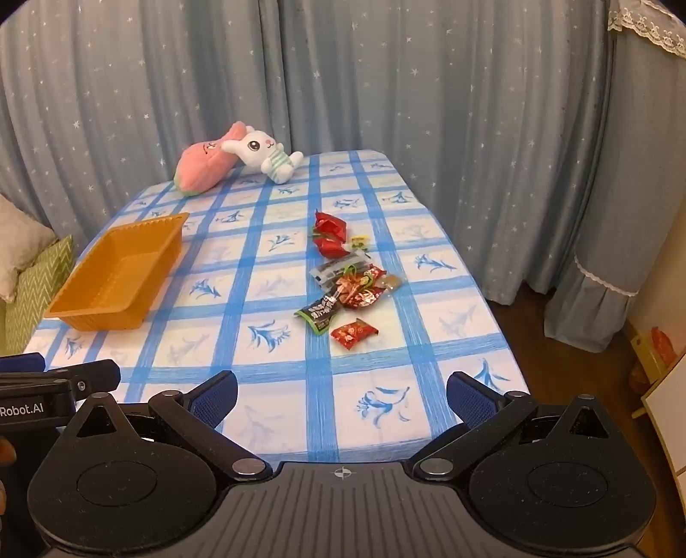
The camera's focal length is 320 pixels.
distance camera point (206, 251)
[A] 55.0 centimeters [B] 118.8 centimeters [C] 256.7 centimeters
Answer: A
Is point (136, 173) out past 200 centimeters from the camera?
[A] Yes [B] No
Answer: B
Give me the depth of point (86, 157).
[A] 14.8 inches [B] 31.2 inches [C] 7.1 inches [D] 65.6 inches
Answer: B
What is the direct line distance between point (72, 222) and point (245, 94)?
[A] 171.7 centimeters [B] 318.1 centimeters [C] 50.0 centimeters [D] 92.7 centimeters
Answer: D
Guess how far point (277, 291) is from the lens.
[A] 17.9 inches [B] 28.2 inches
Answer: A
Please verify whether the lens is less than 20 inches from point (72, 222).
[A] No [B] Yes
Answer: A
